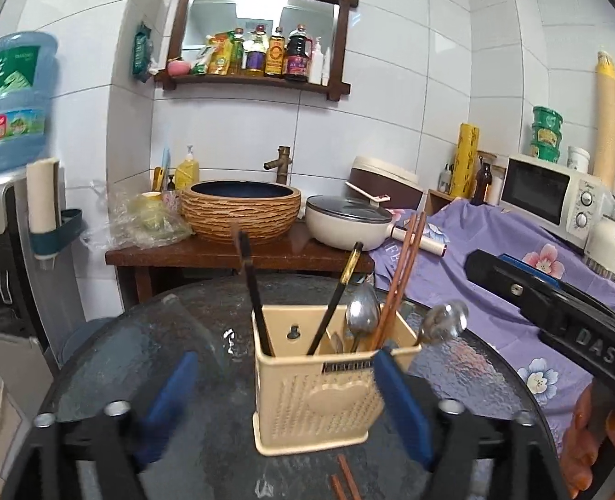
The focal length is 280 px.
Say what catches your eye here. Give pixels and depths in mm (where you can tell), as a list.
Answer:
- wooden counter (195, 256): 712 mm
- round glass table (139, 380)
- purple flowered cloth (487, 313): 710 mm
- beige utensil holder (314, 387): 208 mm
- microwave (549, 196)
- white pot (349, 226): 798 mm

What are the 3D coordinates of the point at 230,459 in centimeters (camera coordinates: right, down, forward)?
(-7.9, 22.2, 23.1)

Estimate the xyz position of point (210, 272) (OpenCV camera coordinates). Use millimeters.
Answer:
(-306, 69, 855)

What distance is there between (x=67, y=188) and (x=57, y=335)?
44.1cm

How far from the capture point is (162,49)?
81.4 cm

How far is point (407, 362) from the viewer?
22.3 centimetres

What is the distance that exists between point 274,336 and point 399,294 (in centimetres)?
12.9

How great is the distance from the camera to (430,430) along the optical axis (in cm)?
5.7

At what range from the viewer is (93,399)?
247 mm

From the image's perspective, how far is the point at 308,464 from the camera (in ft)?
0.790

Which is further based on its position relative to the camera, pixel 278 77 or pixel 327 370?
pixel 278 77

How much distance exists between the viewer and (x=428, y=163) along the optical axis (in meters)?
1.264

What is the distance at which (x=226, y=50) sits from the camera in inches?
32.70

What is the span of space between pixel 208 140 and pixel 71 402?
40.38 inches

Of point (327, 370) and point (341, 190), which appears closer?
point (327, 370)

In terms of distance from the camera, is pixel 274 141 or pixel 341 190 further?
pixel 341 190

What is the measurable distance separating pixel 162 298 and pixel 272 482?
0.407 m

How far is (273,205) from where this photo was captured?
76.4cm
